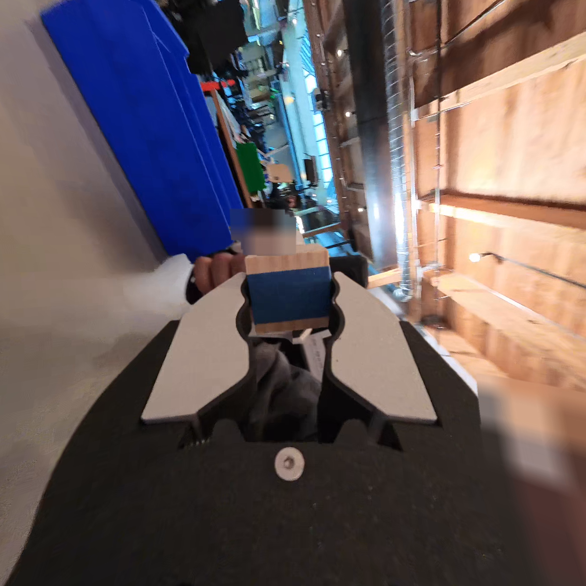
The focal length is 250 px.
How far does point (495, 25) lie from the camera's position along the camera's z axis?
2.452 meters

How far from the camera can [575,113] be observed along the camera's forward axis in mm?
2036

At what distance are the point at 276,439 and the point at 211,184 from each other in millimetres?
398

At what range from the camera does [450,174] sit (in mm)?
3629

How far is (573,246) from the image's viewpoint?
2.322m

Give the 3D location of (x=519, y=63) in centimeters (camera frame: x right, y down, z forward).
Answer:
(183.0, -185.5, 198.8)

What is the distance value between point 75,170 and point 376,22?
4536 mm

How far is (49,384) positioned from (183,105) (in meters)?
0.478

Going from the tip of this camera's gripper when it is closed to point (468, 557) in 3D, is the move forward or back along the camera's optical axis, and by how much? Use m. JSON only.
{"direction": "back", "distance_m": 0.105}

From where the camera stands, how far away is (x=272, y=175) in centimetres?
247.4

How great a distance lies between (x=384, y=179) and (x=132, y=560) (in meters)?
4.666

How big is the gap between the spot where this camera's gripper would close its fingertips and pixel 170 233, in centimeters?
27.6

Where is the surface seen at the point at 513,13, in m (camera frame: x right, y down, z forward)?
(2.041, -2.587, 2.276)

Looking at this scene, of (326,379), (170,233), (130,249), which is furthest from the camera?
(170,233)

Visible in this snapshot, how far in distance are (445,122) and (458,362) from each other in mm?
3560

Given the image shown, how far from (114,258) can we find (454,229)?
4621 millimetres

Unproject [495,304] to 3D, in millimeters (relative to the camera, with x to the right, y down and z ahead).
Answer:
(2660, 155, 3234)

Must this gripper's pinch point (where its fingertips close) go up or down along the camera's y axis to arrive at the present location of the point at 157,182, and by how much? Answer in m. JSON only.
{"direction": "up", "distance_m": 0.132}

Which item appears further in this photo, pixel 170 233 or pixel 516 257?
pixel 516 257

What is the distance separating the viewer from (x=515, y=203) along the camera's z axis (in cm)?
272.9

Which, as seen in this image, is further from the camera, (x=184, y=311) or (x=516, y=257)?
(x=516, y=257)

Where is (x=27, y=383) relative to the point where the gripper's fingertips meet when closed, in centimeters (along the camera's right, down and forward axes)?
(-16.1, 6.5, 0.7)

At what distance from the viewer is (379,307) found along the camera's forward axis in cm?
9.9

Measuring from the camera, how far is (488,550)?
0.039 meters

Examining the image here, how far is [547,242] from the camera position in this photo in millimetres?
2548

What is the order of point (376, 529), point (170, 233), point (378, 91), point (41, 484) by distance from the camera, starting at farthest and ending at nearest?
point (378, 91) > point (170, 233) > point (41, 484) > point (376, 529)
